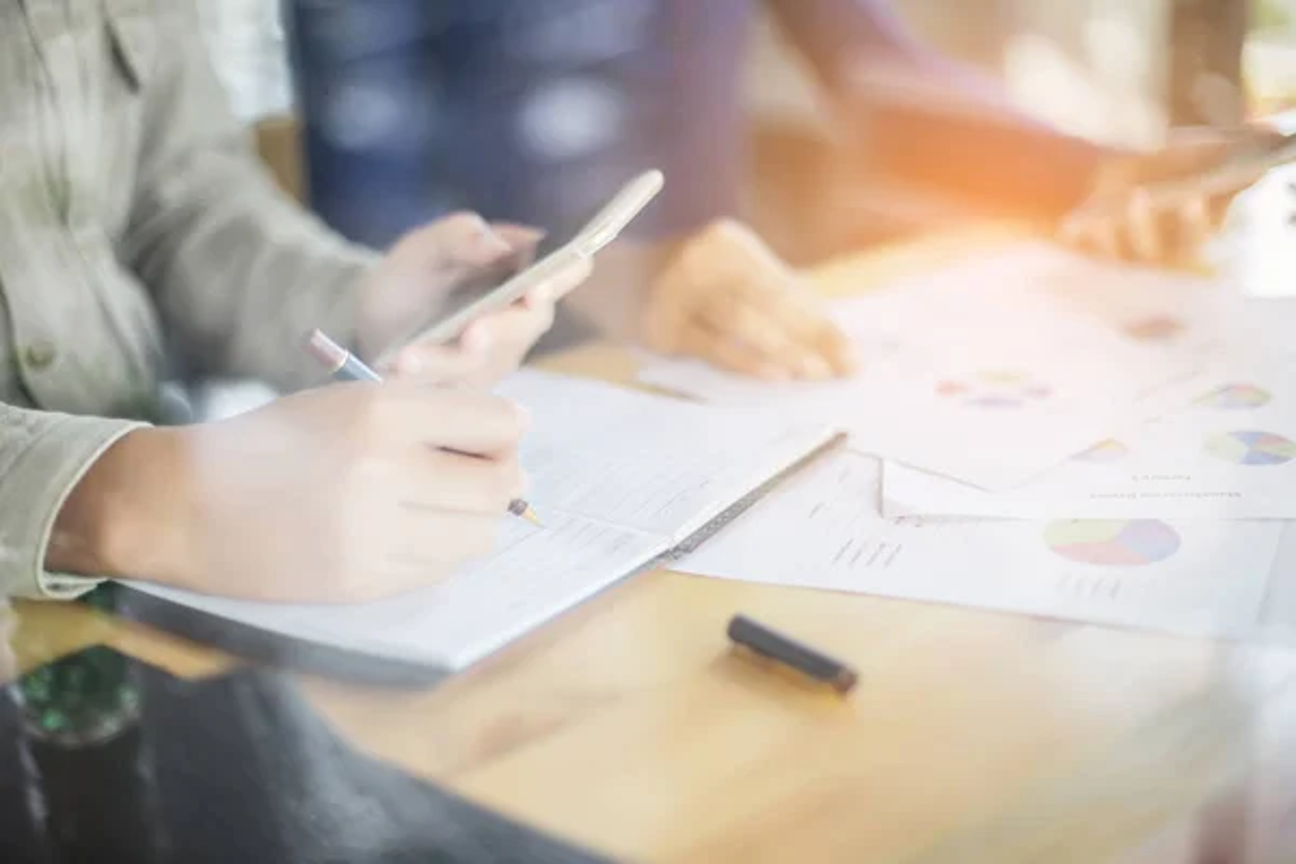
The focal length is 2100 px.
What does the black marker at (x=791, y=653) measure across? Use mm.
=> About 10 millimetres, judging by the image.
real length of the pen at (x=363, y=372)? Use mm.
=> Estimated 131 millimetres.
What's the distance to the pen at (x=363, y=372) from the camera position? Use mm.
=> I'd estimate 906 millimetres.
Which of the white smartphone at (x=549, y=262) and the black marker at (x=791, y=653) is at the front, depth-wise?
=> The closer one is the black marker.
What is the distance between the black marker at (x=791, y=653) and the spiral notebook at (x=582, y=545), measured point to point? Use mm.
=> About 124 millimetres apart.
Need to know how long the white smartphone at (x=549, y=262) is before moving on. Use mm.
=> Approximately 151 millimetres.
